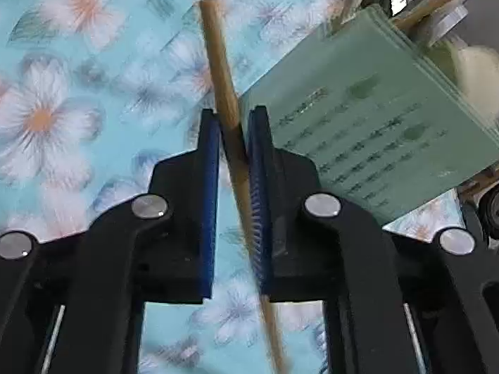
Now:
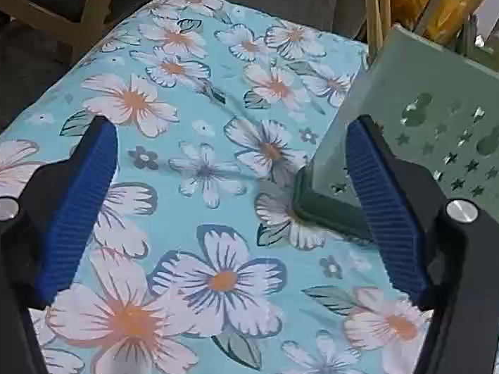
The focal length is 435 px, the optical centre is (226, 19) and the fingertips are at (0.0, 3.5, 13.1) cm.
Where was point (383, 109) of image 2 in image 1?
[336, 77]
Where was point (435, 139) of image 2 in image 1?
[370, 115]
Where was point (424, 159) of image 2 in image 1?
[351, 130]
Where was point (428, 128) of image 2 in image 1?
[368, 104]
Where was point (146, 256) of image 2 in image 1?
[90, 186]
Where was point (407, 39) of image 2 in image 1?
[372, 29]
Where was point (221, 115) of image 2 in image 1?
[164, 31]
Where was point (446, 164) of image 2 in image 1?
[370, 139]
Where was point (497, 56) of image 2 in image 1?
[441, 53]
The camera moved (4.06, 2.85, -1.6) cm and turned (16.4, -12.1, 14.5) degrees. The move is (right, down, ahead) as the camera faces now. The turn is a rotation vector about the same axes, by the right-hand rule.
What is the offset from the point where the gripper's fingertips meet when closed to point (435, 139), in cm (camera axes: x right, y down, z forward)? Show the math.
Match in image 1: (370, 115)
Lens distortion: too large to triangulate
Estimated depth ≈ 23.3 cm
Right of the camera ≈ 12.6 cm
Down from the camera ≈ 7.2 cm
Offset = (right, down, depth) - fingertips = (12.6, 7.2, 23.3) - (0.0, 3.5, 13.1) = (12.6, 3.7, 10.2) cm
Between the fingers? no
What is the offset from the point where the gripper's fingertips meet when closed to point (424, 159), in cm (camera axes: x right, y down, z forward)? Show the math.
Match in image 1: (351, 130)
Lens distortion: too large to triangulate
Estimated depth ≈ 23.8 cm
Right of the camera ≈ 12.1 cm
Down from the camera ≈ 8.6 cm
Offset = (right, down, depth) - fingertips = (12.1, 8.6, 23.8) - (0.0, 3.5, 13.1) = (12.1, 5.1, 10.7) cm
Between the fingers? no
